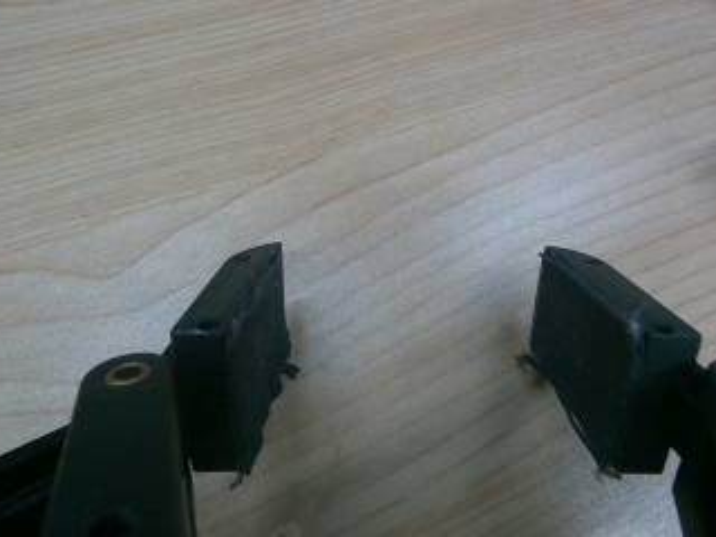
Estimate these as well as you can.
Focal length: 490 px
1. Does the point at 83,59 appear deeper in the image than the point at 48,318? True or false?
true
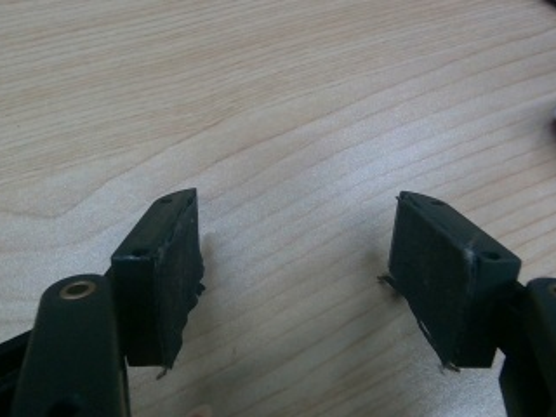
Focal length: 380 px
2. Does the point at 186,383 appear deeper in the image than the point at 549,101? True or false?
false
